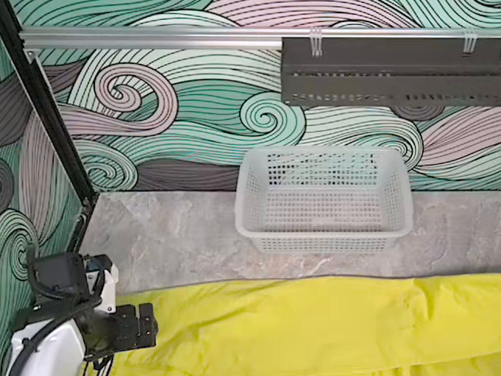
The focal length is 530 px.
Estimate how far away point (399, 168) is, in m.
1.166
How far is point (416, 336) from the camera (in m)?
0.968
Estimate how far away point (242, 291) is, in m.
1.035
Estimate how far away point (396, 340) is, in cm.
96.5
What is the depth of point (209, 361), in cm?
95.0
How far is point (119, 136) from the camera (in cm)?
117.1
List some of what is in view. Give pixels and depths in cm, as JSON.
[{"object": "white plastic mesh basket", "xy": [294, 201], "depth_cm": 121.4}]
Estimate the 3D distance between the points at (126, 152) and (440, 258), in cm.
72.6
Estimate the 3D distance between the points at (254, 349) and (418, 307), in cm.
31.4
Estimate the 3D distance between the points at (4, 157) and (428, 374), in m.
0.854
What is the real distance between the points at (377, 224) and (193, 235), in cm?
40.5
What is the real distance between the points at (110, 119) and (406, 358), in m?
0.776
